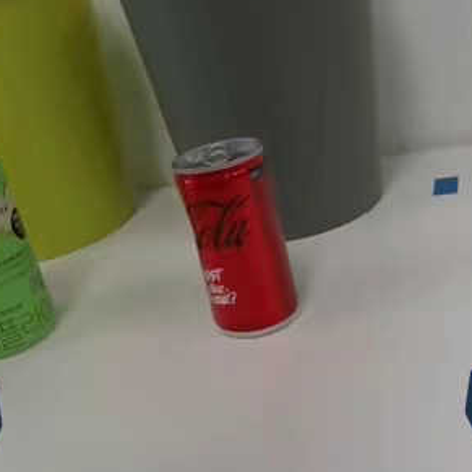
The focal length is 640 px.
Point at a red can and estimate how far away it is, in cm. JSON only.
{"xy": [244, 257], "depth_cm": 34.8}
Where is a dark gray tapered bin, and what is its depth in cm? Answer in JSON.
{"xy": [278, 30], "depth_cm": 42.4}
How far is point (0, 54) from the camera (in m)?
0.505
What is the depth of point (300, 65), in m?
0.437
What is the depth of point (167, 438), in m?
0.303
